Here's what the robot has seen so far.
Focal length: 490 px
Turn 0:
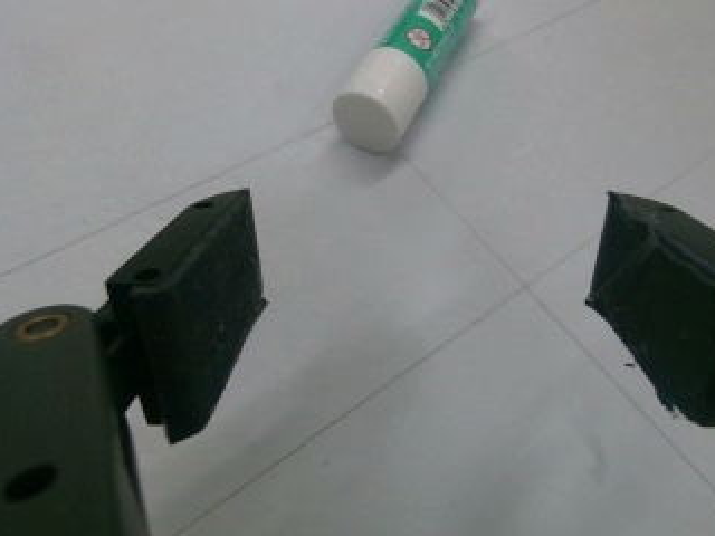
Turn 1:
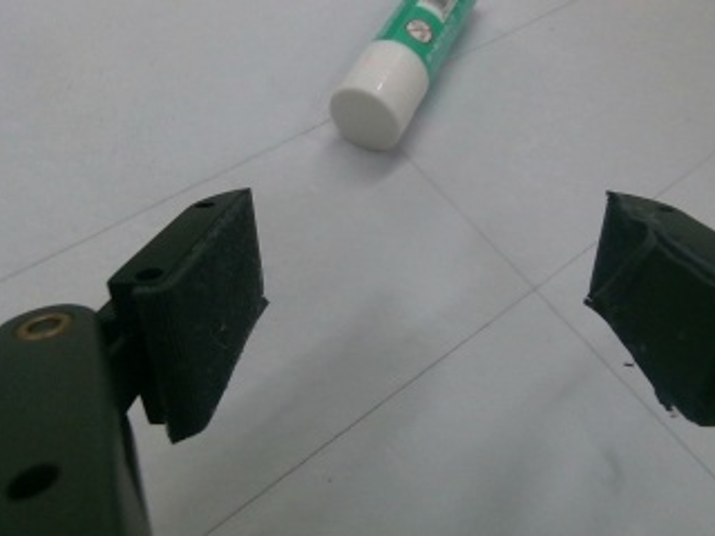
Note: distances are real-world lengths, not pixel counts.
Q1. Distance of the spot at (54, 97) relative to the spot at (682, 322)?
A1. 20.8 cm.

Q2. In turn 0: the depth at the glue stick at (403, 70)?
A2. 16.3 cm.

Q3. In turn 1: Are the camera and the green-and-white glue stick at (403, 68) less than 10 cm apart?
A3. No.

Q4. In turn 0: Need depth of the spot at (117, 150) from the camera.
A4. 17.8 cm.

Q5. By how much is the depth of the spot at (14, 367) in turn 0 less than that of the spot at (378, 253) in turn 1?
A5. 8.3 cm.

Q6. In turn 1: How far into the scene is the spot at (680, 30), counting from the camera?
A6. 19.8 cm.

